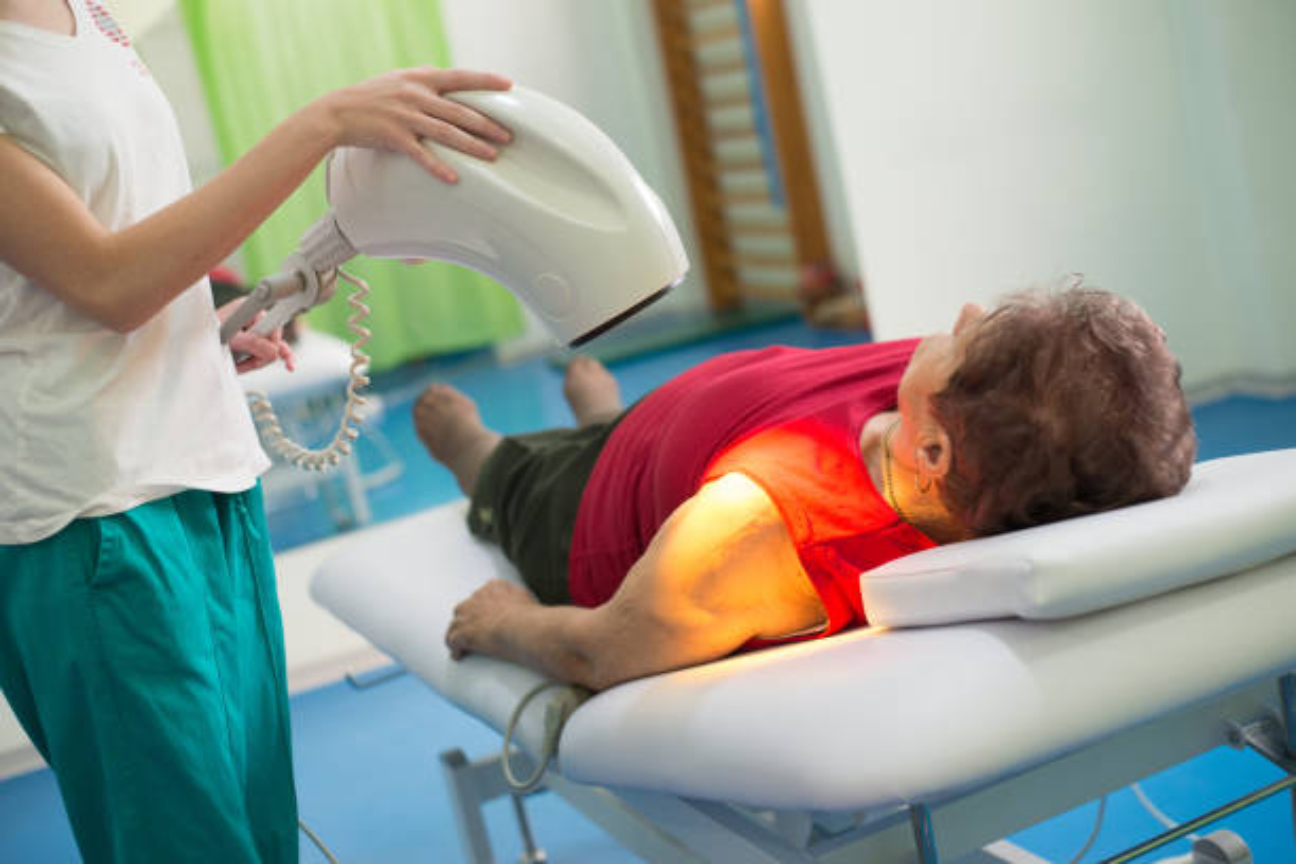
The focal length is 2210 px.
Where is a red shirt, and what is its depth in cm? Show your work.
Position in the image: (763, 445)
Endpoints: (581, 505), (894, 403)
Size in pixels = √((894 − 581)² + (505 − 403)²) = 329 px
Physical size ≈ 35.3 cm
Distance from the camera = focal length × physical size ÷ size in pixels = 2210 × 35.3 ÷ 329 = 237.1 cm
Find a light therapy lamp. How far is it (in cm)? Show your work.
Position in the image: (492, 231)
Endpoints: (221, 329), (653, 193)
Size in pixels = √((653 − 221)² + (329 − 193)²) = 453 px
Physical size ≈ 39.4 cm
Distance from the camera = focal length × physical size ÷ size in pixels = 2210 × 39.4 ÷ 453 = 192.2 cm
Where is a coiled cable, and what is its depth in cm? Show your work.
Position in the image: (350, 407)
Endpoints: (293, 464), (367, 284)
Size in pixels = √((367 − 293)² + (464 − 284)²) = 195 px
Physical size ≈ 21.0 cm
Distance from the camera = focal length × physical size ÷ size in pixels = 2210 × 21.0 ÷ 195 = 238.0 cm
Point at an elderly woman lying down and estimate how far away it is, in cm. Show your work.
Position in the image: (797, 479)
Endpoints: (460, 606), (1178, 378)
Size in pixels = √((1178 − 460)² + (606 − 378)²) = 753 px
Physical size ≈ 74.6 cm
Distance from the camera = focal length × physical size ÷ size in pixels = 2210 × 74.6 ÷ 753 = 218.9 cm
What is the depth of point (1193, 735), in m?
2.147
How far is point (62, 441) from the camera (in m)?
1.953
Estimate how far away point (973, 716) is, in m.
1.866
